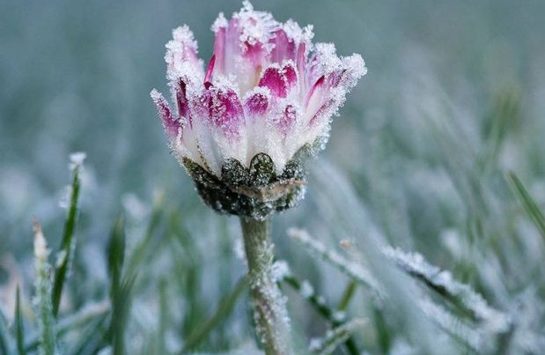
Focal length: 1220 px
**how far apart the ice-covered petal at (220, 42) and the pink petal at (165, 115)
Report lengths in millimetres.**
Around 10 millimeters

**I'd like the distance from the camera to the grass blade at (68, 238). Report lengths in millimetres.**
Around 102 millimeters

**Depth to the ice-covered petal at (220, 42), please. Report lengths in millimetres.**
Around 98 millimeters

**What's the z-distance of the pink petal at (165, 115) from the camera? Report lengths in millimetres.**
Around 91 millimeters

